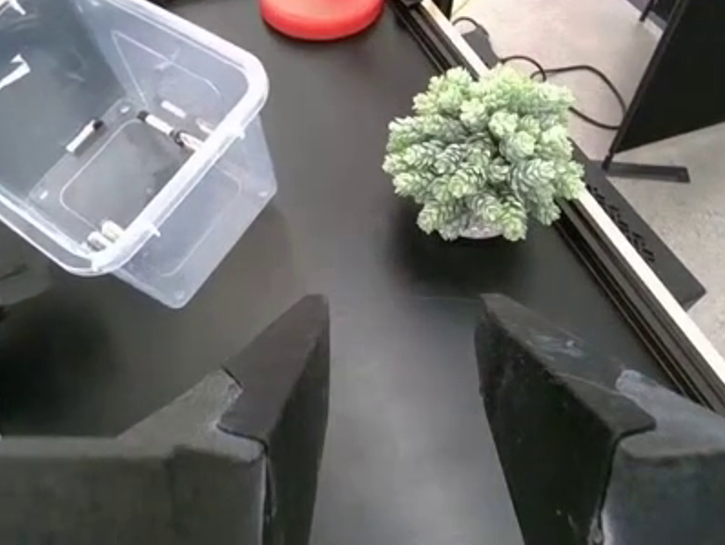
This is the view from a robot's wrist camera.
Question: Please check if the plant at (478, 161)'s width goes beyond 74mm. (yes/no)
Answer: Yes

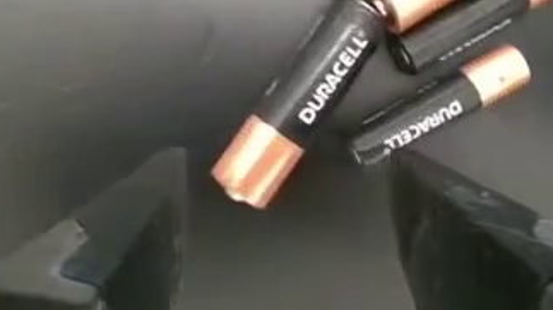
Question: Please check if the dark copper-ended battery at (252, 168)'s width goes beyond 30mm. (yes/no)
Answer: No

